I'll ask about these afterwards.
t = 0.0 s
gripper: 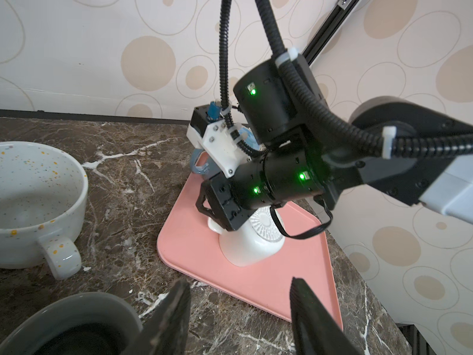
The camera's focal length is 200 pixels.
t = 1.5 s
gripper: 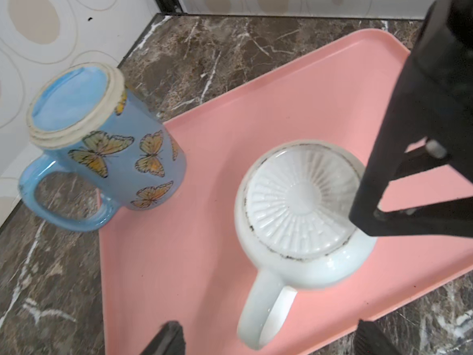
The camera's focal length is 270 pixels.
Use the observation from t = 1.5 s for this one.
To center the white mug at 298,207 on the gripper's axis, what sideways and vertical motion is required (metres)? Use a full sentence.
Centering the claw on the white mug at 298,207 means moving it 0.019 metres to the right and 0.001 metres up.
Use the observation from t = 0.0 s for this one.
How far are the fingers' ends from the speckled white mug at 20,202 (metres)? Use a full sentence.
From the fingertips, the distance to the speckled white mug at 20,202 comes to 0.281 metres.
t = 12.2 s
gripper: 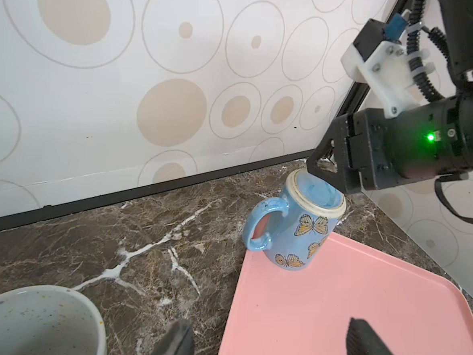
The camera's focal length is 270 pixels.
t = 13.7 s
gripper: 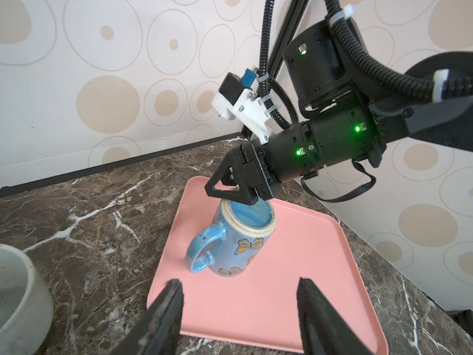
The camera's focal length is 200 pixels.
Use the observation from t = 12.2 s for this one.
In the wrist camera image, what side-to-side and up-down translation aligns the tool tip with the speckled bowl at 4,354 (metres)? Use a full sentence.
Lining the jaws up with the speckled bowl at 4,354 requires a translation of 0.198 metres to the left and 0.111 metres down.
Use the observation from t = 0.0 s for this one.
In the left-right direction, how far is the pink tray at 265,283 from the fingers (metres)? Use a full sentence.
Seen from the wrist camera, the pink tray at 265,283 is offset from the fingertips by 0.048 metres to the right.
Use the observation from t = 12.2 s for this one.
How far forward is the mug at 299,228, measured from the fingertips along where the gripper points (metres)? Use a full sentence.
The axial distance from the jaws to the mug at 299,228 is 0.216 metres.
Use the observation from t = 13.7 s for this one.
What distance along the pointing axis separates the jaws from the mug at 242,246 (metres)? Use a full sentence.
Only counting the approach direction, the mug at 242,246 is forward of the fingertip plane by 0.133 metres.
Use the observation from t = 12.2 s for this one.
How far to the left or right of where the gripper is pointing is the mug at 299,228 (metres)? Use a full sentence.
Relative to the jaws, the side-to-side position of the mug at 299,228 is 0.039 metres to the right.
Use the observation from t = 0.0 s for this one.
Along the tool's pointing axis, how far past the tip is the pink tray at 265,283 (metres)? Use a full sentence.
Only counting the approach direction, the pink tray at 265,283 is forward of the fingertip plane by 0.178 metres.
